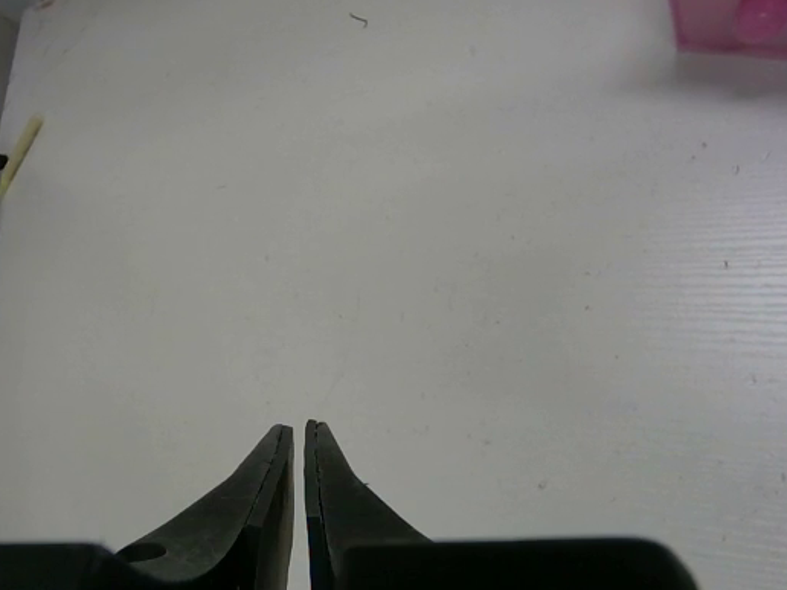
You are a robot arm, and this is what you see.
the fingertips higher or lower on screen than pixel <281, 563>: Higher.
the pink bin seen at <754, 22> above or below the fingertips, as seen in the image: Above.
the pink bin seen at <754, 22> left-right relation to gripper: Right.
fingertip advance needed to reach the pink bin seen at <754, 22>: 17.8 cm.
